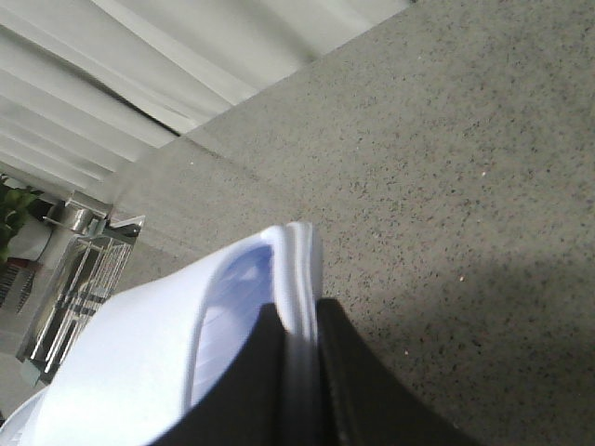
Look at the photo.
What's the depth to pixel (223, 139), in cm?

75.0 centimeters.

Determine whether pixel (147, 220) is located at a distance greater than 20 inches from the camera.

Yes

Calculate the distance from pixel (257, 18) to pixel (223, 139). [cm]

Best guess: 21.9 centimeters.

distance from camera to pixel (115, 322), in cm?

Depth: 18.1 centimeters.

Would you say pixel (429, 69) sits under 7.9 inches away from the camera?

No

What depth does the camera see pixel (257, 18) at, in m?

0.589 meters.

